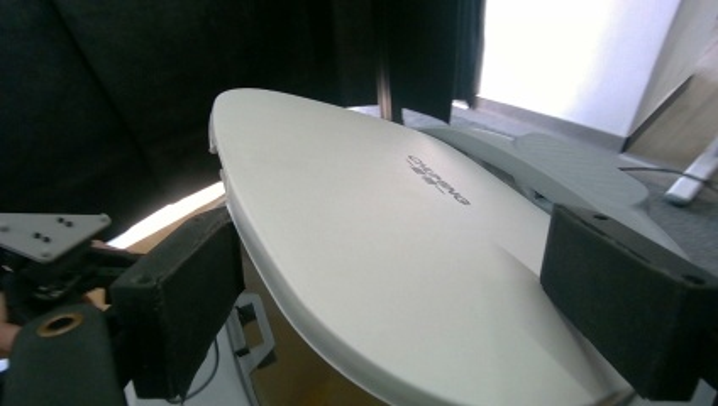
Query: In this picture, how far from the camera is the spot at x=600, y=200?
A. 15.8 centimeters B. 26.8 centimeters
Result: A
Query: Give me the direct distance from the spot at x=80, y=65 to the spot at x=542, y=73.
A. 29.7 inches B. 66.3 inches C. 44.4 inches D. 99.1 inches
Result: B
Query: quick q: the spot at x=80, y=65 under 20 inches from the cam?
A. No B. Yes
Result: A
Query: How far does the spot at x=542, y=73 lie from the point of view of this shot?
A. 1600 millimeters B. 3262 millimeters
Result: A
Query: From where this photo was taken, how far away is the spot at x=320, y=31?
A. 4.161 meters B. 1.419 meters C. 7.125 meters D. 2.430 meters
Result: B
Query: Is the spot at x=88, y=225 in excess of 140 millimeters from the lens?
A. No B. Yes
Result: B
